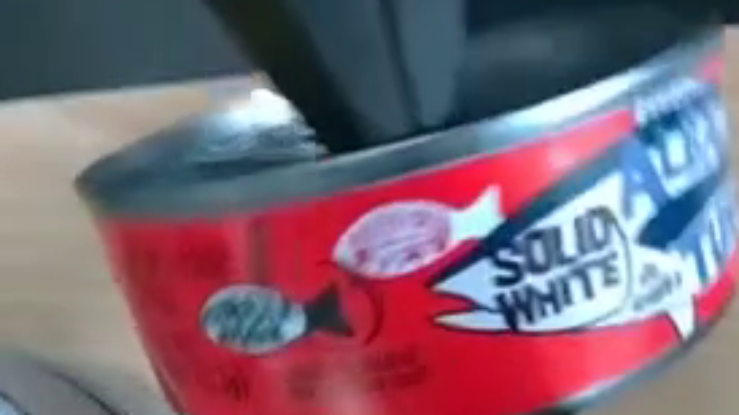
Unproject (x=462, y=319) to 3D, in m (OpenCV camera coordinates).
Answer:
(0.009, 0.010, 0.080)

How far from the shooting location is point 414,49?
0.078 m

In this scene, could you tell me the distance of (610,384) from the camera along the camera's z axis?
84 millimetres

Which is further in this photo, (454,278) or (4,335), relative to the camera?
(4,335)

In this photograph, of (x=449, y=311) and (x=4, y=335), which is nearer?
(x=449, y=311)

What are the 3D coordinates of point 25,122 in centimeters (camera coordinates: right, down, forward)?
(-6.8, -1.6, 18.2)

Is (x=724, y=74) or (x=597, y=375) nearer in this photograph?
(x=597, y=375)

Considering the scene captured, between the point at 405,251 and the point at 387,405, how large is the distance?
0.016 m

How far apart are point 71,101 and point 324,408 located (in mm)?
118

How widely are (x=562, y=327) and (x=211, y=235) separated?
3.4 centimetres

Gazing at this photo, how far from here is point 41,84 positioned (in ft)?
0.591

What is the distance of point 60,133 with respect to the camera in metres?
0.180

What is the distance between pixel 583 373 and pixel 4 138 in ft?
0.454

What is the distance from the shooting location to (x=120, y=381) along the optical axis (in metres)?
0.167

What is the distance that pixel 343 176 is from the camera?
0.078 meters

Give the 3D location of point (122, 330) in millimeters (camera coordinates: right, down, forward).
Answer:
(-47, 24, 169)

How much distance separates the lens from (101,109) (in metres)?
0.181

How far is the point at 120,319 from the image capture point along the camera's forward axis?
0.558 ft

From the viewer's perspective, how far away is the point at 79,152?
0.179 m
